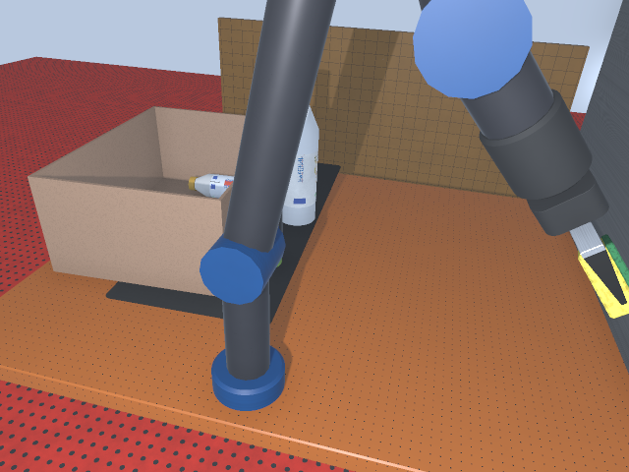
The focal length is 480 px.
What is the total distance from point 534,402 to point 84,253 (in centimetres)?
68.7

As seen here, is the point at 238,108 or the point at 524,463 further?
the point at 238,108

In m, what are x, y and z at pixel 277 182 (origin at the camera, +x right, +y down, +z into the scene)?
(-0.034, -0.049, 0.443)

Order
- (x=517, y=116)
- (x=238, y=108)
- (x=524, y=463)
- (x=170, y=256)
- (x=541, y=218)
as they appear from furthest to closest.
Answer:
(x=238, y=108) → (x=170, y=256) → (x=524, y=463) → (x=541, y=218) → (x=517, y=116)

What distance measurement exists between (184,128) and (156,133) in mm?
66

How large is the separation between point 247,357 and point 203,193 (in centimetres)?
56.1

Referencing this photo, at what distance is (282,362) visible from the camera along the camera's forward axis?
1.974 feet

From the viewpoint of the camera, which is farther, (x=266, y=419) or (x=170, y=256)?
(x=170, y=256)

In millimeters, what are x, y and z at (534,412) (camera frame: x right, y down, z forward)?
(269, 216, 594)

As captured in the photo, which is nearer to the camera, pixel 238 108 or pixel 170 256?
pixel 170 256

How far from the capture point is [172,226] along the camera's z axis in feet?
2.342

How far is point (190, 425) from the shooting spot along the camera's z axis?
22.87 inches

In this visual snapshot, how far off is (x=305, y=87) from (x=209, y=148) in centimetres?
72.0

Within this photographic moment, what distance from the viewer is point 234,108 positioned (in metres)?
1.436

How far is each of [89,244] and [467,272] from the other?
2.066 feet

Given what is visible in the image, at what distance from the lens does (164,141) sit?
3.578 feet

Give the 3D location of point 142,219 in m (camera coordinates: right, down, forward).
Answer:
(-0.254, -0.024, 0.718)

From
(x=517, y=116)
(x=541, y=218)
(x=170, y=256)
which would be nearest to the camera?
(x=517, y=116)

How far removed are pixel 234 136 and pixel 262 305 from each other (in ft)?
2.008

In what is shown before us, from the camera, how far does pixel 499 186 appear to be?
1350 mm

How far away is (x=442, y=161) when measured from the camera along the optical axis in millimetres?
1357

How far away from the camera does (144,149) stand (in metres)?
1.037

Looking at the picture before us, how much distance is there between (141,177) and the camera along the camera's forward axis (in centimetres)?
103.5
